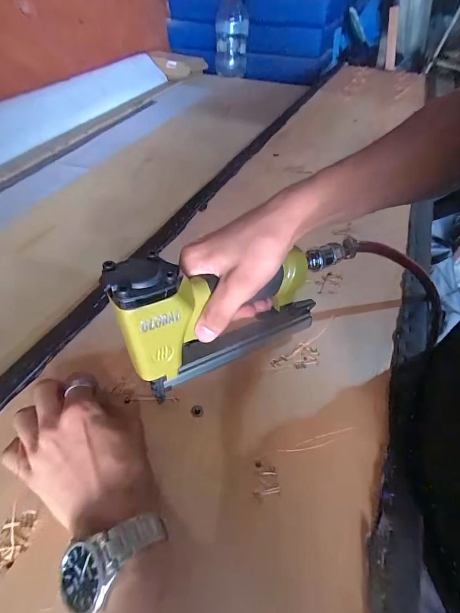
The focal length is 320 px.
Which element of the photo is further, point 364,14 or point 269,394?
point 364,14

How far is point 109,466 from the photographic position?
0.228 m

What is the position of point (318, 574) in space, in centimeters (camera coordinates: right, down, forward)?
(6.4, 19.4, 23.2)

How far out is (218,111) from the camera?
133.2 centimetres

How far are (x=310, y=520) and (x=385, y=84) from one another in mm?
1416

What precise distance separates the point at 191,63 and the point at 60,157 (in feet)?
3.419

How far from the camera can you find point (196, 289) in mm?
248

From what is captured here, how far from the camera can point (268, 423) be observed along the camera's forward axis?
0.305 m

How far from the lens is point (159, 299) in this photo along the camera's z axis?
0.212 m

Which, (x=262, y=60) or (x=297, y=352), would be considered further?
(x=262, y=60)

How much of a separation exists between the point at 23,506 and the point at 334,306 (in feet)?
1.219

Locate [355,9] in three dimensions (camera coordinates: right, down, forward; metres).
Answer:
(0.734, -1.742, 1.888)

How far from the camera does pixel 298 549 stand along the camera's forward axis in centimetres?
24.2

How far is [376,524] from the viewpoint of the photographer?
25.3 centimetres

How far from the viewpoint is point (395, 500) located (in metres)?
0.264

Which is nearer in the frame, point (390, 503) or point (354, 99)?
point (390, 503)

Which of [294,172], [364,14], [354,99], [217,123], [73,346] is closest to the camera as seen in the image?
[73,346]

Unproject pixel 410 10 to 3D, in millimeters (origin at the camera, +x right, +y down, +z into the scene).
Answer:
(1078, -1772, 1925)

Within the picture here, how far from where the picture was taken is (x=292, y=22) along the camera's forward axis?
1.536 meters

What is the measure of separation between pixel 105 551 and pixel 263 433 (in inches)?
6.01

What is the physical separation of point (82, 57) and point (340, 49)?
155.4 cm

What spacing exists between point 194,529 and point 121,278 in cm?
19.6

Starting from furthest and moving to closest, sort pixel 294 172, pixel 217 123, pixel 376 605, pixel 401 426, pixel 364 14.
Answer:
pixel 364 14 > pixel 217 123 > pixel 294 172 > pixel 401 426 > pixel 376 605
